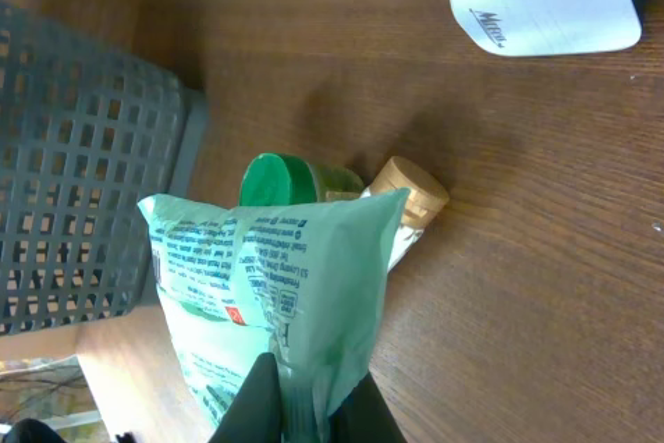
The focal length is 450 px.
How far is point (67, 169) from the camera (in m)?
0.500
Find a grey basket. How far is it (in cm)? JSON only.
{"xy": [63, 119], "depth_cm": 47.7}
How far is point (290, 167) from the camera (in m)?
0.319
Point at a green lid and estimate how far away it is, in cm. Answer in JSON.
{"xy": [276, 184], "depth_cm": 32.3}
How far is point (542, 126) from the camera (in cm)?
26.7
